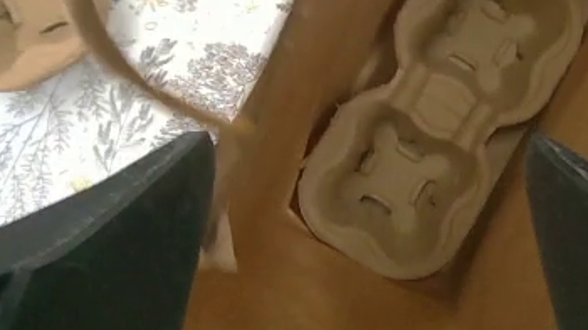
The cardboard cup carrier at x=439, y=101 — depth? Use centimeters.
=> Roughly 40.6 centimeters
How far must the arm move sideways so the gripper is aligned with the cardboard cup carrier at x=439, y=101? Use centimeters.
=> Right 4.0 centimeters
